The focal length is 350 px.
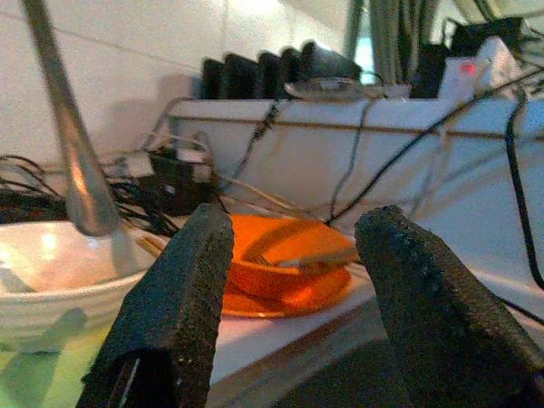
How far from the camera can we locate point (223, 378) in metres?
0.234

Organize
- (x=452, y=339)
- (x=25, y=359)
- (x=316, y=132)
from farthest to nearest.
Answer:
(x=316, y=132) > (x=25, y=359) > (x=452, y=339)

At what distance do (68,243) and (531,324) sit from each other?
1.467 feet

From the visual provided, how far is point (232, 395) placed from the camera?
0.220 m

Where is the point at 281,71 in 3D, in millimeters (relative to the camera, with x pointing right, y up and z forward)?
(19, 236, 643)

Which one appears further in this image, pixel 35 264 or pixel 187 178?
pixel 187 178

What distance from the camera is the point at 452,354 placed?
6.2 cm

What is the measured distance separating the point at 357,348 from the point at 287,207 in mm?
296

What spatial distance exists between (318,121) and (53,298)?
16.27 inches

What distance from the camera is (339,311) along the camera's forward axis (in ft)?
1.130

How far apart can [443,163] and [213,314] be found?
40.1 centimetres

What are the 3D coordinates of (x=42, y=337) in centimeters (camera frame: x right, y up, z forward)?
(-13.1, -8.0, 19.5)

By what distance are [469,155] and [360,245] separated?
1.146ft

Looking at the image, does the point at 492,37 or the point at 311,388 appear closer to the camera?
the point at 311,388

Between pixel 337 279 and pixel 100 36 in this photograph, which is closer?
pixel 337 279

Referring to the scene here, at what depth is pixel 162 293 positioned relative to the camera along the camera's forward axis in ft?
0.212

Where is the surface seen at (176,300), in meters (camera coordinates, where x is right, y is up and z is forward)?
(-0.017, -0.019, 0.062)

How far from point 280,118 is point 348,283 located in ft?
1.003

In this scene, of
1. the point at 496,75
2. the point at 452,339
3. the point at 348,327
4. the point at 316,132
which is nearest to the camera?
the point at 452,339

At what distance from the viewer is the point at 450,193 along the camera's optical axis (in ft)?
1.319

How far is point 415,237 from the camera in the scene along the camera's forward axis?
0.079 m

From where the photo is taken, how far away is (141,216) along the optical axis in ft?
1.806

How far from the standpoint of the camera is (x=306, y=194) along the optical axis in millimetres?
544
